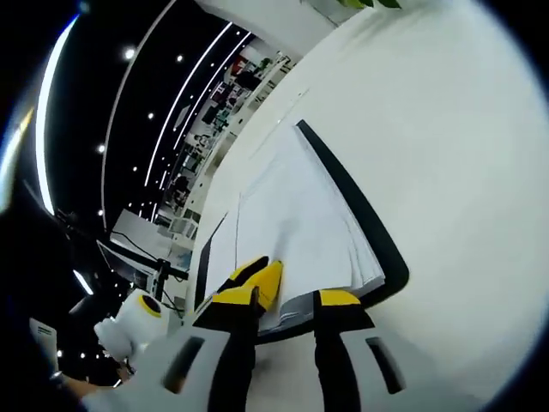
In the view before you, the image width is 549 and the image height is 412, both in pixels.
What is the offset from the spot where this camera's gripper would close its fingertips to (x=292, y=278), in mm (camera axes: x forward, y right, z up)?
(19, 5, 5)

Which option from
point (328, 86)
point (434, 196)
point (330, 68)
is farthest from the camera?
point (330, 68)

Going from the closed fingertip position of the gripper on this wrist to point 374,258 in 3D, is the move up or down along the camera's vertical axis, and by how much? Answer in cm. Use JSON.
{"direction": "up", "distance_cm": 3.1}

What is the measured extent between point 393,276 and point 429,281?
0.083 ft

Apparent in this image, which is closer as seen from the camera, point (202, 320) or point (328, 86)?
point (202, 320)

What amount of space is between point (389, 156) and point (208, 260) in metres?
0.45

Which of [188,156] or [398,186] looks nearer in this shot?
[398,186]

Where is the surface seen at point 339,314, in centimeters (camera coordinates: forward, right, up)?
(7.6, 2.9, -5.2)

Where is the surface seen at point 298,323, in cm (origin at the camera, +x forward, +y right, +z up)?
(13.4, 1.5, -9.7)

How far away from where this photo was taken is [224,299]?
0.281 feet

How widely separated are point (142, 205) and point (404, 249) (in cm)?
647.5

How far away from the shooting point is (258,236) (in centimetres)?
23.6

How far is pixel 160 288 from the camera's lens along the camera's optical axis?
0.48 meters

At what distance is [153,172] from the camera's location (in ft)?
15.56

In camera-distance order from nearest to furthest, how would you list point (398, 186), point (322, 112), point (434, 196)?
point (434, 196)
point (398, 186)
point (322, 112)

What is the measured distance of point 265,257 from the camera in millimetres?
192

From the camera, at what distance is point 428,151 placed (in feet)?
0.33

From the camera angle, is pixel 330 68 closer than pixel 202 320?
No

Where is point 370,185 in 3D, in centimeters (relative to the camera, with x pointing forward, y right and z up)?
(13.8, 7.4, 2.1)

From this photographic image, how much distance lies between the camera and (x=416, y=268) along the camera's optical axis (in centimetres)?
8.3

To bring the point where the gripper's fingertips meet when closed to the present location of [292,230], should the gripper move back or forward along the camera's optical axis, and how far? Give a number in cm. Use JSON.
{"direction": "forward", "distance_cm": 5.3}

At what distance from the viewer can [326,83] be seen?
1.001 ft

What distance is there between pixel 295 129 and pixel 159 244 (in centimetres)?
473.8

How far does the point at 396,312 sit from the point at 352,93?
274 millimetres

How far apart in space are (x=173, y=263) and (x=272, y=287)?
14.568 ft

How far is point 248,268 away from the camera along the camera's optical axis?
0.19m

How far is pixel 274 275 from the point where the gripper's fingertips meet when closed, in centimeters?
2.8
